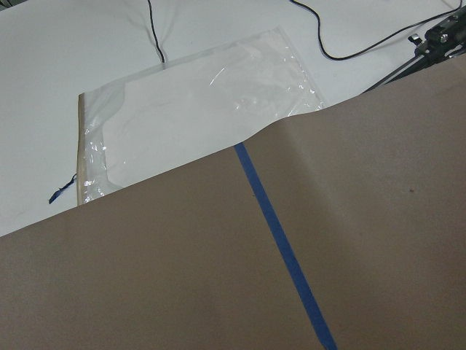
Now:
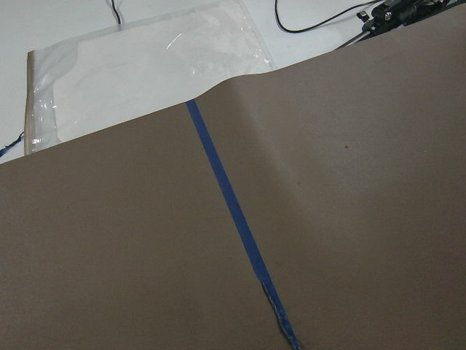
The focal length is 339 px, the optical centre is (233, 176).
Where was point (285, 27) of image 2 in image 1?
[329, 55]
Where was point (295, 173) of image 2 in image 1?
[355, 221]
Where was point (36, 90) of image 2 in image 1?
[86, 132]
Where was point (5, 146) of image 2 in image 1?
[59, 189]
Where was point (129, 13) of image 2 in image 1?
[172, 50]
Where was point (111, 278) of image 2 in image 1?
[165, 338]
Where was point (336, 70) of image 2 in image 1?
[393, 104]
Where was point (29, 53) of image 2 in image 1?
[80, 96]
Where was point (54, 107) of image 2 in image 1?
[104, 149]
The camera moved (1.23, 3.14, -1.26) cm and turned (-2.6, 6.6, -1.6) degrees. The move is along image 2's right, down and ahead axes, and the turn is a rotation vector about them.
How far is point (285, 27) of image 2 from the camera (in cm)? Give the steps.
Same point in image 1: (329, 55)
Lens distortion: small
Without the rotation = (329, 55) rotated by (2.6, -6.6, 1.6) degrees = (293, 43)
Shift in y = 43 - 27 = 16 px
Pixels from centre = 43 - 176 = -133 px
Depth = (focal length * move down - pixels from centre * move ahead) / shift = (339 * 3.14 - (-133) * (-1.26)) / 16 = (1064.46 - 167.58) / 16 = 896.88 / 16 = 56.1 cm
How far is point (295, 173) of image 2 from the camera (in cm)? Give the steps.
Same point in image 1: (355, 221)
Lens distortion: small
Without the rotation = (355, 221) rotated by (2.6, -6.6, 1.6) degrees = (311, 207)
Shift in y = 207 - 173 = 34 px
Pixels from centre = 207 - 176 = 31 px
Depth = (focal length * move down - pixels from centre * move ahead) / shift = (339 * 3.14 - 31 * (-1.26)) / 34 = (1064.46 - (-39.06)) / 34 = 1103.52 / 34 = 32.5 cm
